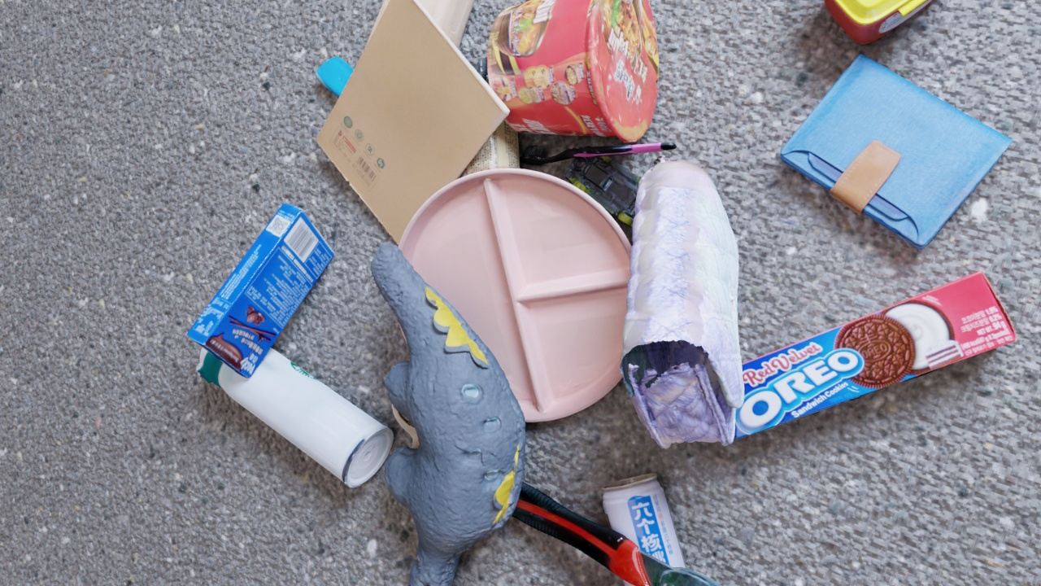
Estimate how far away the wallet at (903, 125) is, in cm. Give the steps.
Edges: (820, 101), (968, 195)
Actual span parallel to the image plane: about 13.6 cm
Span in the image = sqrt((968 - 820)^2 + (195 - 101)^2) = 175 px
Focal length: about 750 px
Depth = focal length * actual span / span in the image = 750 * 13.6 / 175 = 58.3 cm
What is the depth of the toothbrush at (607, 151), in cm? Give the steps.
Edges: (520, 155), (675, 148)
Actual span parallel to the image plane: about 13.2 cm
Span in the image = sqrt((675 - 520)^2 + (155 - 148)^2) = 155 px
Depth = focal length * actual span / span in the image = 750 * 13.2 / 155 = 63.9 cm
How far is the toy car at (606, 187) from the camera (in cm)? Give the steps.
Edges: (571, 164), (634, 214)
Actual span parallel to the image plane: about 7.1 cm
Span in the image = sqrt((634 - 571)^2 + (214 - 164)^2) = 80 px
Depth = focal length * actual span / span in the image = 750 * 7.1 / 80 = 66.6 cm
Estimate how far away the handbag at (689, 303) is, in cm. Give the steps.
Edges: (672, 160), (683, 442)
Actual span parallel to the image plane: about 20.8 cm
Span in the image = sqrt((683 - 672)^2 + (442 - 160)^2) = 282 px
Depth = focal length * actual span / span in the image = 750 * 20.8 / 282 = 55.3 cm
